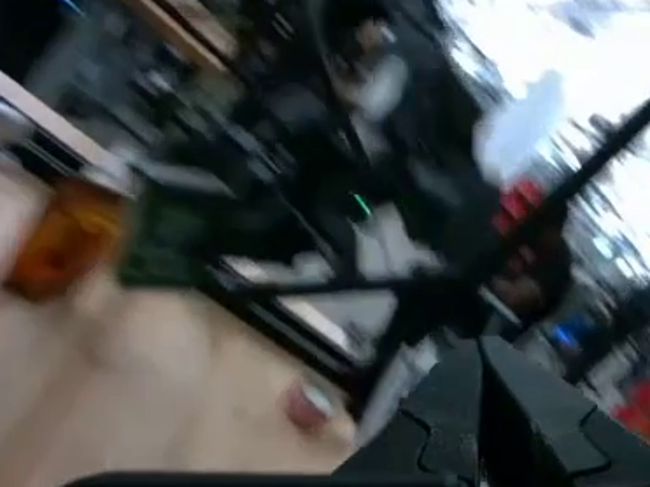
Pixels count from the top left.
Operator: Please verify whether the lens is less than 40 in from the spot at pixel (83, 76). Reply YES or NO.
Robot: NO
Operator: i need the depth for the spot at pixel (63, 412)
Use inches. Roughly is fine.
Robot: ~19 in
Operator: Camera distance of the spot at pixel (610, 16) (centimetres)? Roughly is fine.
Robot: ~331 cm
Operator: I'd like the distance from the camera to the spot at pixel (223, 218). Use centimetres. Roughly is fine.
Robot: ~42 cm
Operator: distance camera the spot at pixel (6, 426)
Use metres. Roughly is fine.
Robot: ~0.43 m
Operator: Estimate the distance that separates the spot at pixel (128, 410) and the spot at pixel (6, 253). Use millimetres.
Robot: ~188 mm
